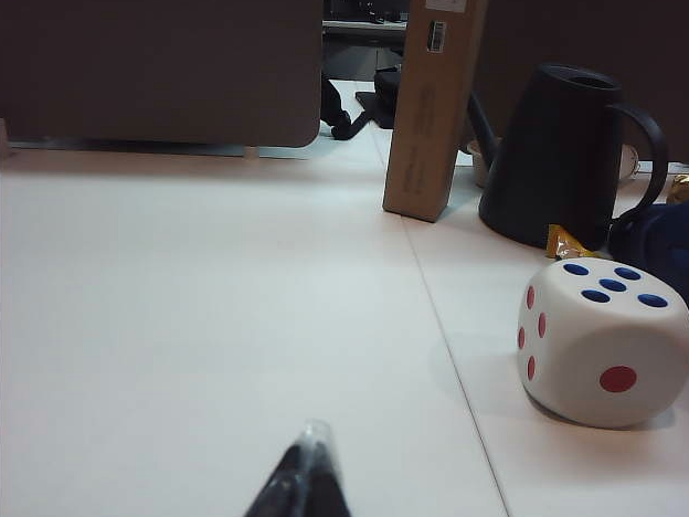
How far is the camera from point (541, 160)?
535mm

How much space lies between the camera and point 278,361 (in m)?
0.364

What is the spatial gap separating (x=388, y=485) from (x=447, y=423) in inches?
2.47

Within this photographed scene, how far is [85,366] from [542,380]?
306 mm

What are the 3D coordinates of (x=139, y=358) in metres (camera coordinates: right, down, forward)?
(-0.144, 0.070, 0.358)

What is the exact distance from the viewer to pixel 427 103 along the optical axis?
548 millimetres

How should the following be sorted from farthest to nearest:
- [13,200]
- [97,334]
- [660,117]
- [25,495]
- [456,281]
[660,117], [13,200], [456,281], [97,334], [25,495]

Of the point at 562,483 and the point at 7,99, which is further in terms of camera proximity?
the point at 7,99

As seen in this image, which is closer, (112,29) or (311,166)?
(112,29)

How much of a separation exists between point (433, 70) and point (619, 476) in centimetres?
41.1

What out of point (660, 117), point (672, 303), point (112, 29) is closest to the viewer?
point (672, 303)

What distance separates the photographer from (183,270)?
47.0 cm

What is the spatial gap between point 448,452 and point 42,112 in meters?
0.702

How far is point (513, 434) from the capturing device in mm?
314

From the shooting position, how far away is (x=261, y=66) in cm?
68.7

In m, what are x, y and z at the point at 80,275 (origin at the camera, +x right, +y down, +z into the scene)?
(-0.234, 0.015, 0.452)

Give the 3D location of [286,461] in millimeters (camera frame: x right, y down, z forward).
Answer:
(-33, 115, 287)

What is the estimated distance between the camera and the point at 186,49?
2.199ft

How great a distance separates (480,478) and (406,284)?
0.697ft

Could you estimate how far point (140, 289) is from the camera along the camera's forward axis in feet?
1.435

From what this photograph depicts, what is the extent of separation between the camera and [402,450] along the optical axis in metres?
0.299

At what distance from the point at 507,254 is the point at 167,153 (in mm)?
534

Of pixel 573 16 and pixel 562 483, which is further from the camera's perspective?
pixel 573 16
